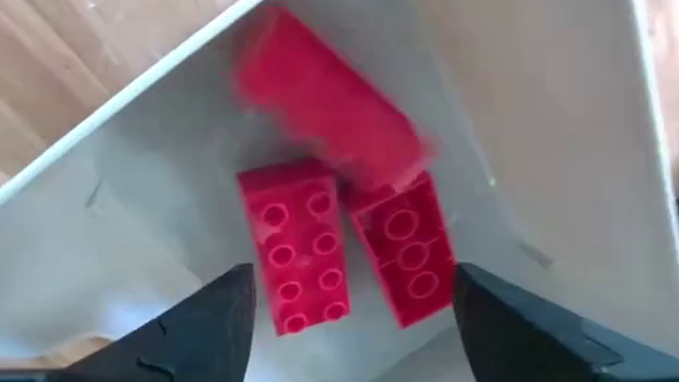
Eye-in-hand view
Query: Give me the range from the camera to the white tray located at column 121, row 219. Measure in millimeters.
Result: 156 mm
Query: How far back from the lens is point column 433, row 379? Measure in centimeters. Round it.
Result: 22 cm
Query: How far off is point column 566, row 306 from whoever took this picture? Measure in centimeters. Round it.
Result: 20 cm
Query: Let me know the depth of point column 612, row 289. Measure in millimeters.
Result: 170 mm
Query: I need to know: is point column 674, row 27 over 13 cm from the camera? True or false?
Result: True
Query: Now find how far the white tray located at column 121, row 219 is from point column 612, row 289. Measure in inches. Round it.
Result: 7 in
